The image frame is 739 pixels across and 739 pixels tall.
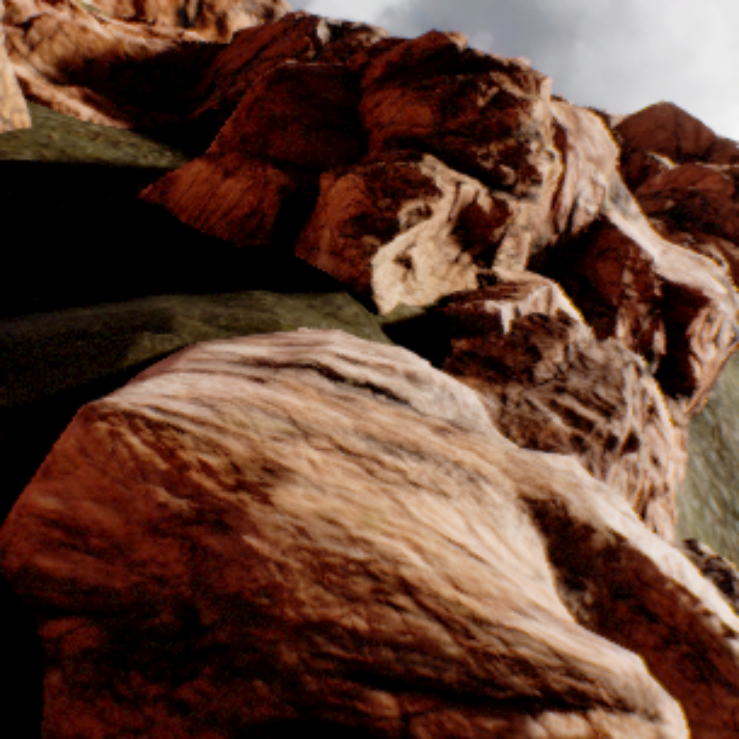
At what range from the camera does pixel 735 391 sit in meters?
42.9

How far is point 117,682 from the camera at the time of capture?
5381mm

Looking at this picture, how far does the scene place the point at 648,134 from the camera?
67668mm

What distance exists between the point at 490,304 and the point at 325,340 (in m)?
5.79

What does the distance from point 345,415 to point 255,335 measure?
3.83 metres

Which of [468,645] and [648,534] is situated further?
[648,534]

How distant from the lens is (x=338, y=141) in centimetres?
2168

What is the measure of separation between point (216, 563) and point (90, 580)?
966mm

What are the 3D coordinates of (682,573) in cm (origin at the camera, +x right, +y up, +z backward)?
(303, -191, -827)

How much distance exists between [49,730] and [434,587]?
2.73m

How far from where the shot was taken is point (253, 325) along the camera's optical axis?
12205 millimetres

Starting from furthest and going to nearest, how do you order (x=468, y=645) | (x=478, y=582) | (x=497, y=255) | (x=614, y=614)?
(x=497, y=255) > (x=614, y=614) > (x=478, y=582) > (x=468, y=645)

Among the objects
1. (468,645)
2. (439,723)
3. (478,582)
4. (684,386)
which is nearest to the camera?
(439,723)

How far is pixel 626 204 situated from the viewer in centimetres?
3395

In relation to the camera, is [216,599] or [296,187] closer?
[216,599]

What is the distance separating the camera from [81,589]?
232 inches

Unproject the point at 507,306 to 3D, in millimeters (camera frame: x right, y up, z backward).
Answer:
(2661, 1352, -15443)

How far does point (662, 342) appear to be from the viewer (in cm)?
3037

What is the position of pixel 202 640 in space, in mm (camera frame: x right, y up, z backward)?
(-1159, -1791, -5508)

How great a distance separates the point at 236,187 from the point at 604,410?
1203 centimetres

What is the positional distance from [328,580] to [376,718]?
3.11 ft

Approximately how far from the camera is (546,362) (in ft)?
47.5

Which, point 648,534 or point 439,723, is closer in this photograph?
point 439,723
